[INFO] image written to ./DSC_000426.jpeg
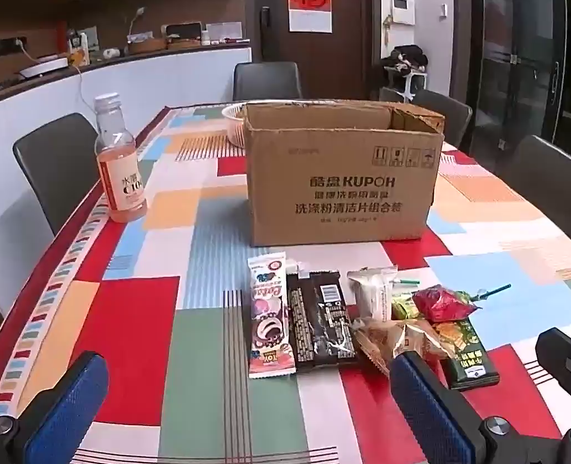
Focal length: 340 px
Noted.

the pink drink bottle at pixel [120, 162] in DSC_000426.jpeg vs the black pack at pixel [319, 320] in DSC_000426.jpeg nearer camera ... The black pack.
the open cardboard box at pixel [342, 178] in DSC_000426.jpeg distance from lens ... 390 mm.
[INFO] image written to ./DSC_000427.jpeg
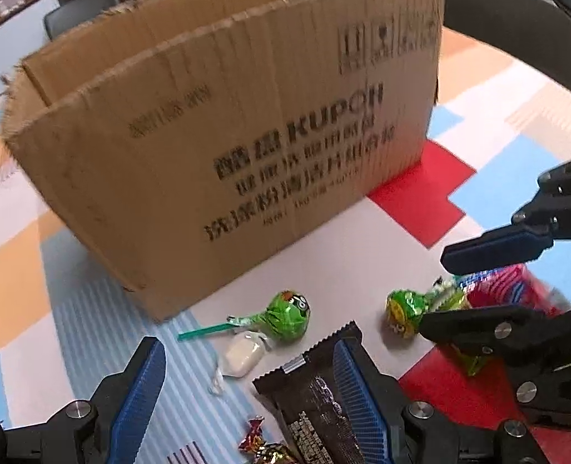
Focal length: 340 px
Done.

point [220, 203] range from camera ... 162 mm.
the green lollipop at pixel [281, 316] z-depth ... 174 mm.
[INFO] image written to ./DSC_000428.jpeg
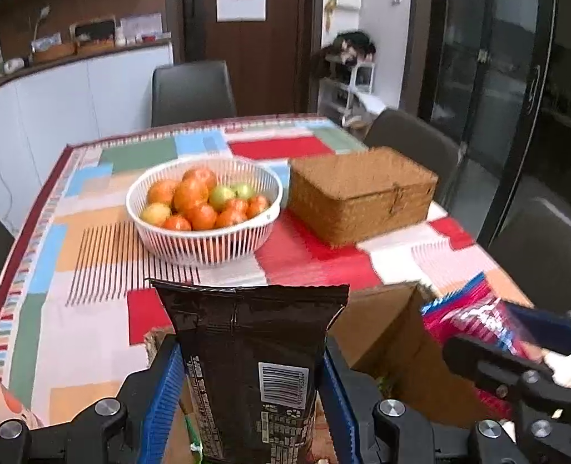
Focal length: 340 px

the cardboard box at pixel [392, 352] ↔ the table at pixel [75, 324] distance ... 410 mm.
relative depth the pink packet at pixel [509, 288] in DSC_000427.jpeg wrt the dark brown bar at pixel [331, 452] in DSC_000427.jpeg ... 28 mm.
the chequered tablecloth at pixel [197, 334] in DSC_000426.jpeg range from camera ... 310 mm.
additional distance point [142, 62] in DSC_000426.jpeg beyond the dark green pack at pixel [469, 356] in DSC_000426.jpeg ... 1601 mm.
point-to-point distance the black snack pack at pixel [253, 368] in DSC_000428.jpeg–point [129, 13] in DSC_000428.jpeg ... 2193 mm.
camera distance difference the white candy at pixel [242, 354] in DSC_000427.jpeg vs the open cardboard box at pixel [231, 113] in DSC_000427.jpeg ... 45 mm.
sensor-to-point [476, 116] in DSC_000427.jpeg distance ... 303 mm.
